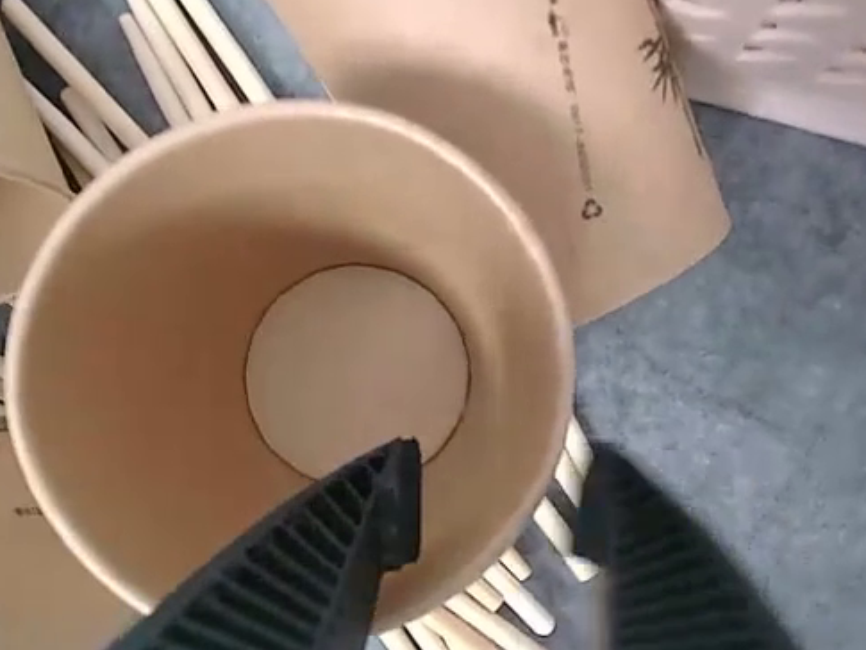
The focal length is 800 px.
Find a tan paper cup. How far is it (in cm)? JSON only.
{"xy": [293, 286], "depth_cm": 19.8}
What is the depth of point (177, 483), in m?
0.142
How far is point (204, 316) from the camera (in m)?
0.165
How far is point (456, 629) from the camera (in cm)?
20.1
